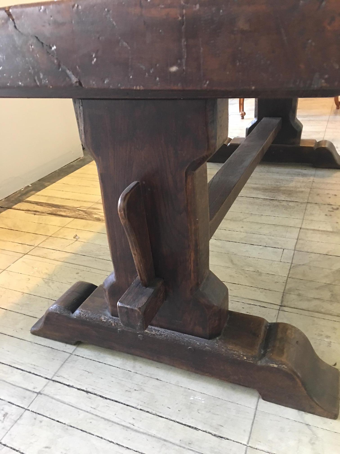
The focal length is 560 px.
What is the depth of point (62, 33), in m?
1.026
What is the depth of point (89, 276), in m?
1.790
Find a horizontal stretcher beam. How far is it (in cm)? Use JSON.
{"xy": [239, 169], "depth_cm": 191.1}
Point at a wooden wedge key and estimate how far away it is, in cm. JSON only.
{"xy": [140, 248], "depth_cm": 123.5}
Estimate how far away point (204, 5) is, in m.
0.939
